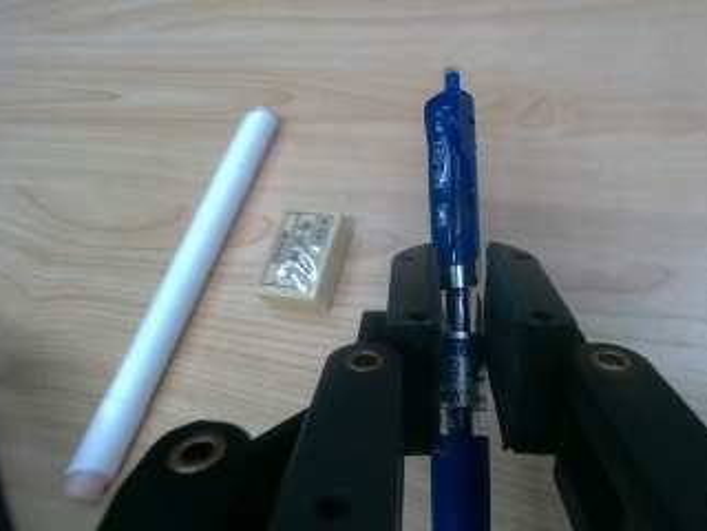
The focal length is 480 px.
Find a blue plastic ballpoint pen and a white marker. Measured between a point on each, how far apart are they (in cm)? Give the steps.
Blue plastic ballpoint pen: pixel (460, 459), depth ~ 9.1 cm
White marker: pixel (118, 414), depth ~ 14.6 cm
Gap across the image ~ 10.0 cm
Depth gap = 14.6 - 9.1 = 5.5 cm
Straight-line distance = sqrt(gap across the image**2 + depth gap**2) = sqrt(10.0**2 + 5.5**2) = 11.4 cm
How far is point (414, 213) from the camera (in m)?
0.168
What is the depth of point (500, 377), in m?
0.087
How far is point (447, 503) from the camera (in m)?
0.092
